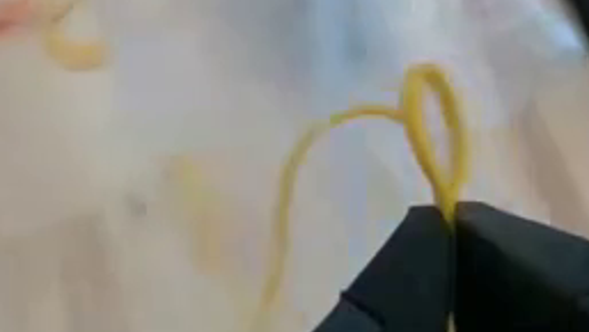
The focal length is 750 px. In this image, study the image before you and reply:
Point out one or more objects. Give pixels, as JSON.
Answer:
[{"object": "yellow rubber band", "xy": [450, 172]}]

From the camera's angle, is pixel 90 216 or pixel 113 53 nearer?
pixel 90 216

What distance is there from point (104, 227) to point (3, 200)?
37mm

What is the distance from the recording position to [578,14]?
40.4cm

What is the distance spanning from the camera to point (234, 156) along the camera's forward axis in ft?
1.048

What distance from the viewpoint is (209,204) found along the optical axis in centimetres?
30.9

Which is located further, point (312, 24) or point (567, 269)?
point (312, 24)

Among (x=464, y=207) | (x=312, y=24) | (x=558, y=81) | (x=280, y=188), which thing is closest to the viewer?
(x=464, y=207)

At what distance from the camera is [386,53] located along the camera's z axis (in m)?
0.360

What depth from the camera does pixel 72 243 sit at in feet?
0.951

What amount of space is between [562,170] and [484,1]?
101 millimetres

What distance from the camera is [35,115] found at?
30.4 cm

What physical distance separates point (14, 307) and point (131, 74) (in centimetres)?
10.3

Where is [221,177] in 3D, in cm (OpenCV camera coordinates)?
(-2.9, 0.4, 31.5)

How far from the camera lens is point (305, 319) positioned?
0.302 meters

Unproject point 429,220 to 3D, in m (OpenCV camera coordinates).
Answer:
(0.018, 0.007, 0.096)

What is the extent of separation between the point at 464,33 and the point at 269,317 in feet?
0.592

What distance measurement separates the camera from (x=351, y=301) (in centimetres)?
7.4
